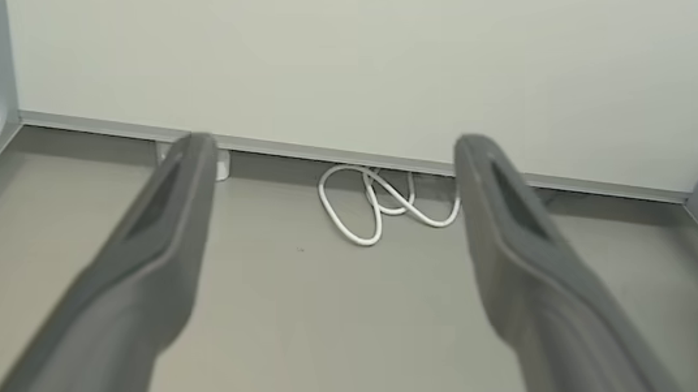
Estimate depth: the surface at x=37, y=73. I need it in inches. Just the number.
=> 29.8
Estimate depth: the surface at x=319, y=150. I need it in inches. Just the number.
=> 32.9
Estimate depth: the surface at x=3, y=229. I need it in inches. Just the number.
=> 29.1
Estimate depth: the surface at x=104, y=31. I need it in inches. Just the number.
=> 28.5
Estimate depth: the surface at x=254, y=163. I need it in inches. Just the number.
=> 35.8
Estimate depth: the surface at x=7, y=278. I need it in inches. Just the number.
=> 27.2
